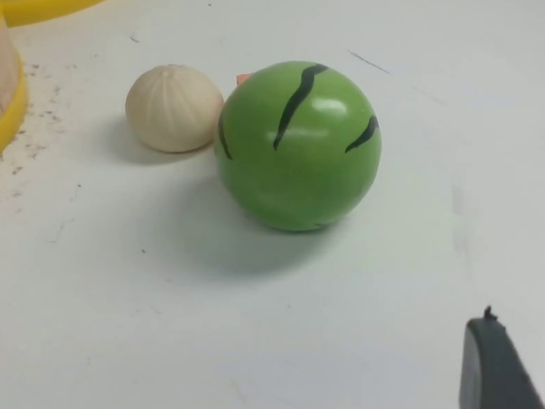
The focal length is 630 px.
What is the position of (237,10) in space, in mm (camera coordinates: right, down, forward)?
(-26, -145, 474)

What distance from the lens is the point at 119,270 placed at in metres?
0.284

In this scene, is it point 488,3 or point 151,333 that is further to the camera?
point 488,3

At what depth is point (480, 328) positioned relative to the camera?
0.102m

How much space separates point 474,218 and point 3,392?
217 millimetres

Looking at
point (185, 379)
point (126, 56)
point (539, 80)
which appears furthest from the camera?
point (126, 56)

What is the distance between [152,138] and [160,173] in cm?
1.8

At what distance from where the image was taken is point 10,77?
35.9 cm

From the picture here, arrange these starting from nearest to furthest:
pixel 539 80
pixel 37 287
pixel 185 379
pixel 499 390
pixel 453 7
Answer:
pixel 499 390 → pixel 185 379 → pixel 37 287 → pixel 539 80 → pixel 453 7

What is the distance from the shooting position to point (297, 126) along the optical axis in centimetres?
25.1

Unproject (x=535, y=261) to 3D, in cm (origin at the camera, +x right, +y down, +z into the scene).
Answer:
(12.0, 2.6, 28.0)

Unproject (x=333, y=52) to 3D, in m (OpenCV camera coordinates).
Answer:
(0.041, -0.103, 0.425)

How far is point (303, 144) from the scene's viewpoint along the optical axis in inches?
9.87

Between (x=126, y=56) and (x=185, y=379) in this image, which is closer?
(x=185, y=379)

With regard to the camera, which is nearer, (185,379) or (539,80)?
(185,379)

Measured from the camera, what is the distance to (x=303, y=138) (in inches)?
9.87

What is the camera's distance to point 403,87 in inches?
15.42

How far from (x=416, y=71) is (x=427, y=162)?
0.312ft

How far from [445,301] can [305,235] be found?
7.2cm

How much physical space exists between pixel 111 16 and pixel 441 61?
240mm

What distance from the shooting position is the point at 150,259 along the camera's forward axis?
0.289m

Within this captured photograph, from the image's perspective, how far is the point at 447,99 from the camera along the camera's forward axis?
0.380m

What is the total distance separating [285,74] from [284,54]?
16.8 cm
